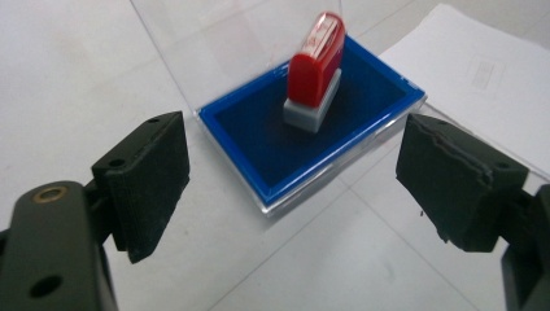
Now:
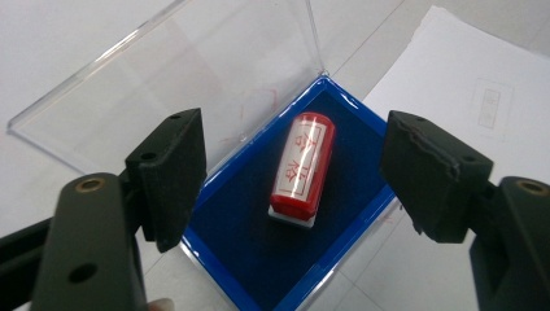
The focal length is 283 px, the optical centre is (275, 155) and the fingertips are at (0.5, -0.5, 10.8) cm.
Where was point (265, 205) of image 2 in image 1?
[280, 111]
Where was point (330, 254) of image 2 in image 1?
[328, 152]
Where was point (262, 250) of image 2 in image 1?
[272, 142]
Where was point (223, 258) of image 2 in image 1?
[240, 144]
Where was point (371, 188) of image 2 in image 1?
[372, 111]
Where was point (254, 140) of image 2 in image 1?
[278, 68]
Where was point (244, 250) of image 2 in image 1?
[257, 141]
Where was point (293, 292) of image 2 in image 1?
[295, 174]
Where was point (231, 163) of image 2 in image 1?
[256, 82]
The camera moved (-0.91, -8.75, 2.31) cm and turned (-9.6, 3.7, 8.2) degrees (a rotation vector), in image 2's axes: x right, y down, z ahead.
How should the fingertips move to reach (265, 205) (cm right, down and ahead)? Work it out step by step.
Match in image 1: (280, 111)
Lens distortion: small
With the camera's turn undone = (280, 111) rotated by (9.6, -3.7, -8.2) degrees = (251, 62)
Disparity in y = 62 - 205 = -143 px
Pixels from centre = 62 - 155 = -93 px
Depth = (focal length * move down - pixels from centre * move ahead) / disparity = (283 * (-8.75) - (-93) * 2.31) / (-143) = (-2476.25 - (-214.83)) / (-143) = -2261.42 / (-143) = 15.8 cm
Right of the camera = (x - centre x) * depth / focal length = (265 - 275) * 15.8 / 283 = -0.6 cm
Down from the camera = (y - centre y) * depth / focal length = (205 - 155) * 15.8 / 283 = 2.8 cm
Offset = (right, down, depth) - fingertips = (-0.6, 2.8, 15.8) - (0.5, -0.5, 10.8) = (-1.1, 3.3, 5.0) cm
Between the fingers? no
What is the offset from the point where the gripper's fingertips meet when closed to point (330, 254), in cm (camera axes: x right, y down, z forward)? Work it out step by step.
Match in image 1: (328, 152)
Lens distortion: small
With the camera's turn undone = (328, 152) rotated by (9.6, -3.7, -8.2) degrees = (306, 98)
Disparity in y = 98 - 254 = -156 px
Pixels from centre = 98 - 155 = -57 px
Depth = (focal length * move down - pixels from centre * move ahead) / disparity = (283 * (-8.75) - (-57) * 2.31) / (-156) = (-2476.25 - (-131.67)) / (-156) = -2344.58 / (-156) = 15.0 cm
Right of the camera = (x - centre x) * depth / focal length = (330 - 275) * 15.0 / 283 = 2.9 cm
Down from the camera = (y - centre y) * depth / focal length = (254 - 155) * 15.0 / 283 = 5.2 cm
Offset = (right, down, depth) - fingertips = (2.9, 5.2, 15.0) - (0.5, -0.5, 10.8) = (2.4, 5.7, 4.2) cm
Between the fingers? no
